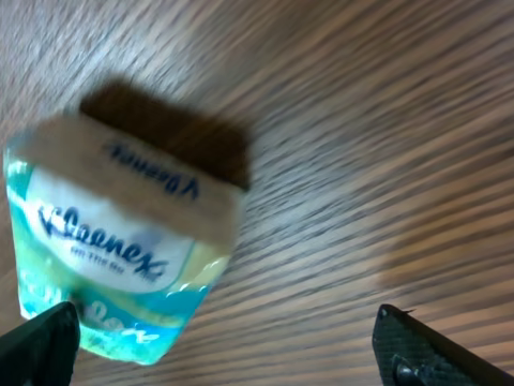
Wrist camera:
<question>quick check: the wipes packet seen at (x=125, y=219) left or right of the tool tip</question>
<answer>left</answer>
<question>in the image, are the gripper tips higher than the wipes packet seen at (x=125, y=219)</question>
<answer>no</answer>
